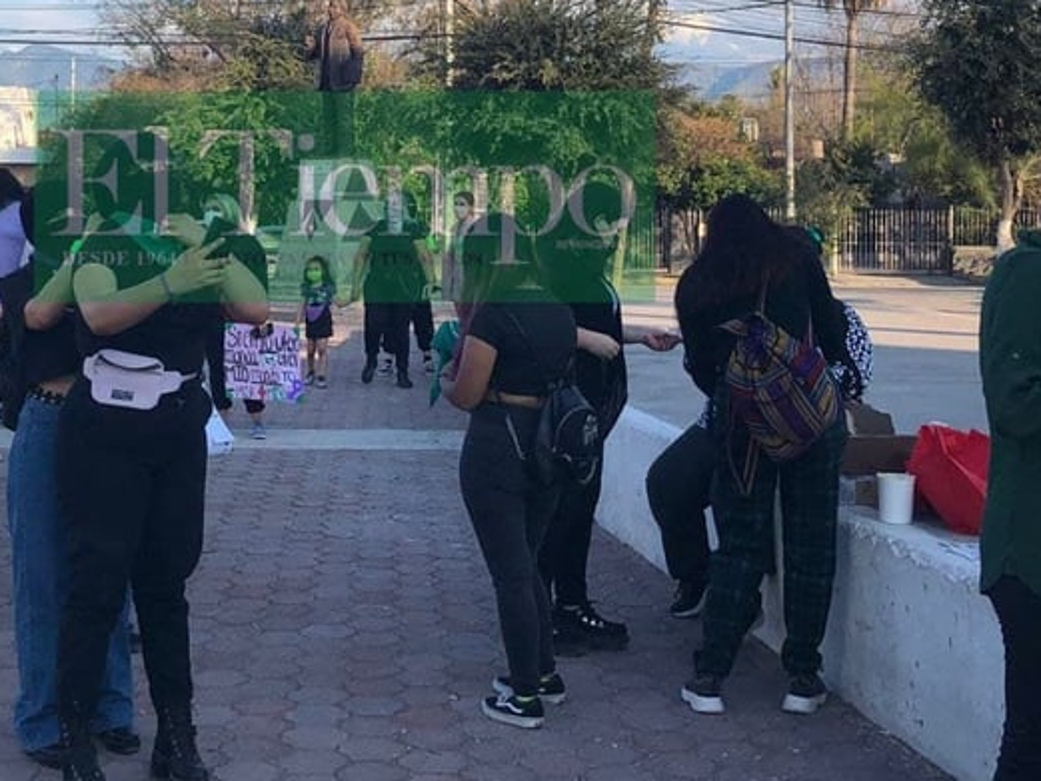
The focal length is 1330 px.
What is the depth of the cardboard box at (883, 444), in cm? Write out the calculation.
Edges: (866, 402), (866, 476)
Real size ~ 25.9 cm
Size in the image = 476 - 402 = 74 px
Distance from the camera = focal length * real size / size in the image = 1330 * 25.9 / 74 = 465.5 cm
